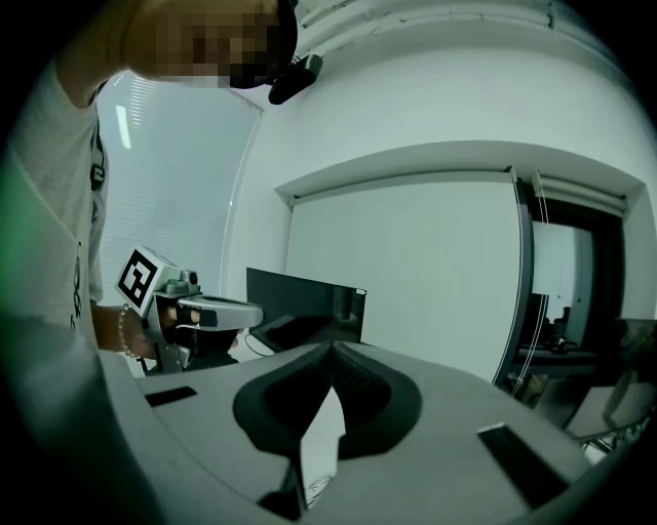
> Depth to the spot at (351, 258), please.
a. 54 cm b. 82 cm
b
> Camera-to-spot at (255, 256) range?
a. 67 cm b. 44 cm c. 30 cm d. 100 cm
d
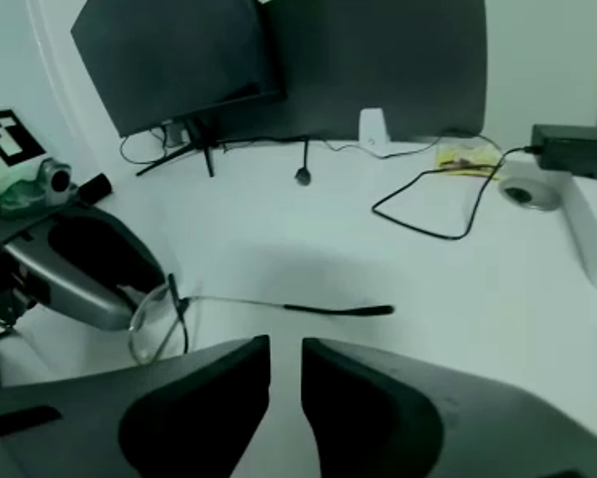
> Depth to the spot at (203, 253), please.
a. 14 cm b. 24 cm
b
> Camera-to-spot at (94, 350) range?
a. 8 cm b. 36 cm c. 17 cm d. 4 cm
c
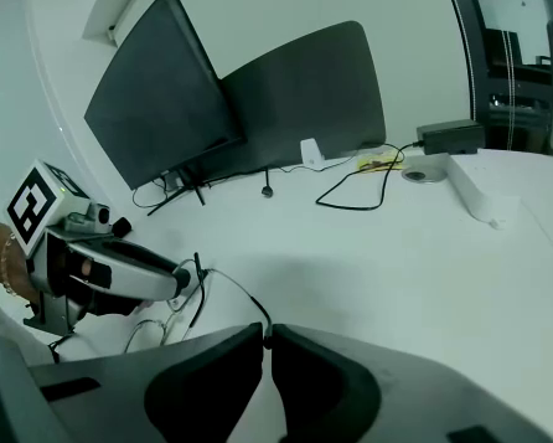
> Depth to the spot at (320, 132), please.
a. 14 cm b. 23 cm c. 37 cm d. 62 cm
c
> Camera-to-spot at (417, 300) range?
a. 7 cm b. 11 cm c. 31 cm d. 19 cm
b
